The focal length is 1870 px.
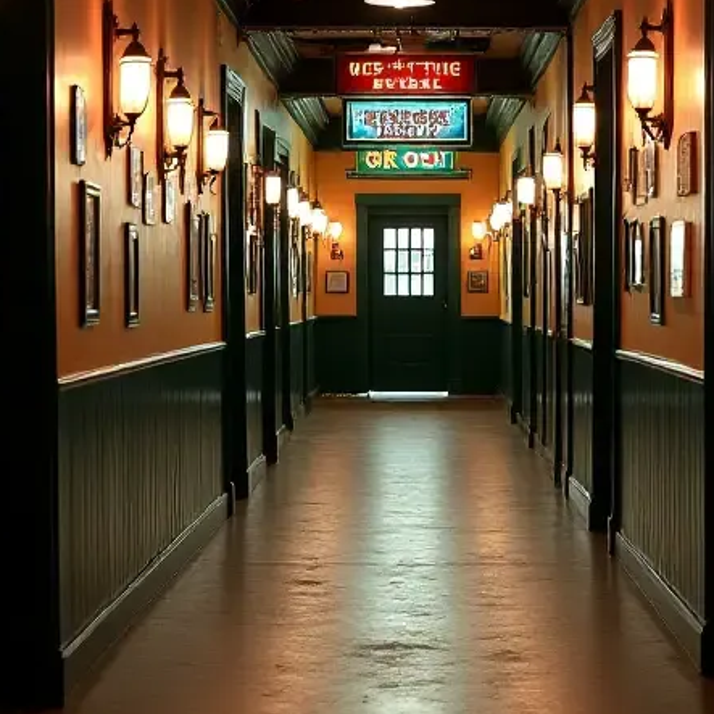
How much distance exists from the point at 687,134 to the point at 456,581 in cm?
273

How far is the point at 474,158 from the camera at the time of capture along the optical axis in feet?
82.1

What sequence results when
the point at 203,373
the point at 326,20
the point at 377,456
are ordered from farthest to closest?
the point at 377,456 → the point at 326,20 → the point at 203,373

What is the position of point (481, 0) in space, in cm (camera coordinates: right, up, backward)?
(90, 259, -1351)

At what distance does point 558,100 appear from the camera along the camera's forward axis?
14.4m

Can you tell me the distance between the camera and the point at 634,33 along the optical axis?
9.78m

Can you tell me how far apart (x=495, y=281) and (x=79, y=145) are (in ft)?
59.1

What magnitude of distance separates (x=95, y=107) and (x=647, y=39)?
2775mm

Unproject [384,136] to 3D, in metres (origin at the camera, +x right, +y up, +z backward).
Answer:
(0.21, 1.72, -14.54)

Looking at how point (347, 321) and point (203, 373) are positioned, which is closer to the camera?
point (203, 373)

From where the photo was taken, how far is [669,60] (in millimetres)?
8385

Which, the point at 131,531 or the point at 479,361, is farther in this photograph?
the point at 479,361

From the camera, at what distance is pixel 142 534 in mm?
8877

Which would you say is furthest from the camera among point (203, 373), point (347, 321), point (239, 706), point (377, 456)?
point (347, 321)

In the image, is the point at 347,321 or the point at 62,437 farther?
the point at 347,321

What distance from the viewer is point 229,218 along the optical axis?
1291 cm

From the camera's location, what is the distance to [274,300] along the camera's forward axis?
1693 centimetres

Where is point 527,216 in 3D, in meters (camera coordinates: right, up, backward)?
(1.68, 1.38, -18.37)

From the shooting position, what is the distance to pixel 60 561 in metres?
6.79

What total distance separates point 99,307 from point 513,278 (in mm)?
13425

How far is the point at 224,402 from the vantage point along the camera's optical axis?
12638mm

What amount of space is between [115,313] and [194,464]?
2880 millimetres

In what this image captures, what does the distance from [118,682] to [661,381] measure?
9.56ft
